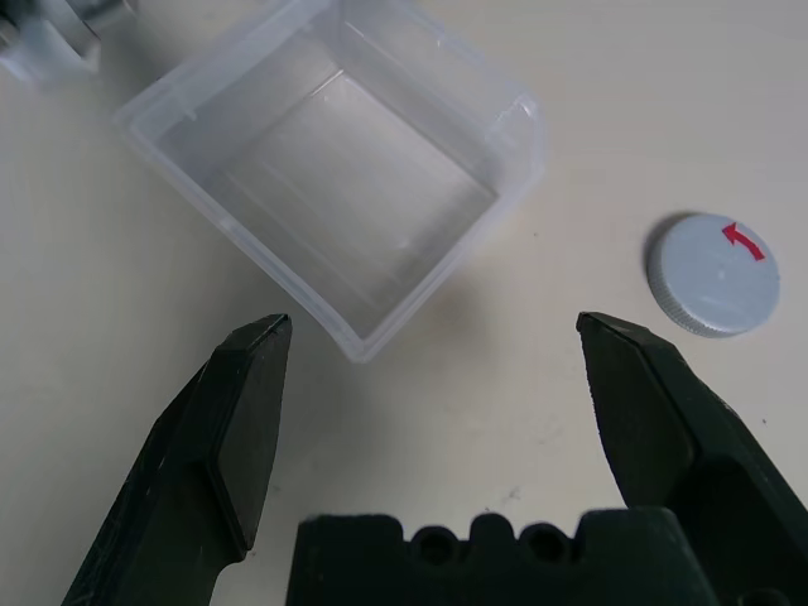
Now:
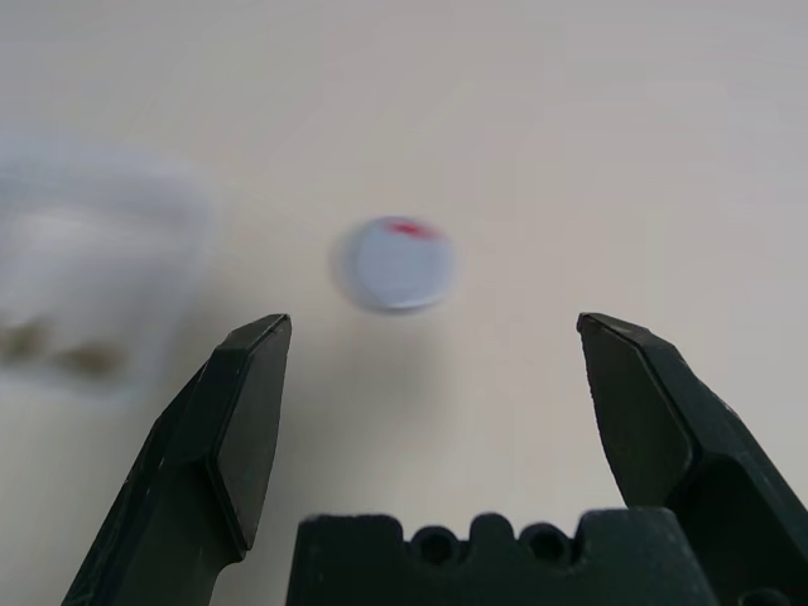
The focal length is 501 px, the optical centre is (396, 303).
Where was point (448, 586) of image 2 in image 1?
on the gripper
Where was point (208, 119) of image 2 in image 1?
[536, 27]
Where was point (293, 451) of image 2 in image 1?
[560, 466]
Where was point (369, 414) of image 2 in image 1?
hidden
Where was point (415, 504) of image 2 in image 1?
hidden
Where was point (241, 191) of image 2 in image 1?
[560, 133]
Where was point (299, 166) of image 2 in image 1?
[632, 126]
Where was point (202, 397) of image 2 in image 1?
on the gripper
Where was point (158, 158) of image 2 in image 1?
[472, 57]
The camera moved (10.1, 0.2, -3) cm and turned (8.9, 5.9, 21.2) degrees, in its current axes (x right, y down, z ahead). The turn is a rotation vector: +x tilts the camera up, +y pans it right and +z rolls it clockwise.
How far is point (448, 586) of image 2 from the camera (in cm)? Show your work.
Match in image 1: it moves with the camera, so can't triangulate
Depth by eye ≈ 5.6 cm
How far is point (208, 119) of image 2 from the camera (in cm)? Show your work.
Match in image 1: (536, 27)
Lens distortion: small
With the camera's turn undone = (536, 27) rotated by (-8.9, -5.9, -21.2) degrees = (389, 103)
Parallax in x = 389 - 208 = 181 px
Pixels from centre = 389 - 396 = -7 px
Depth = (focal length · move right - pixels from centre · move ahead) / parallax = (501 · 10.1 - (-7) · (-3)) / 181 = (5060.1 - 21) / 181 = 5039.1 / 181 = 27.8 cm
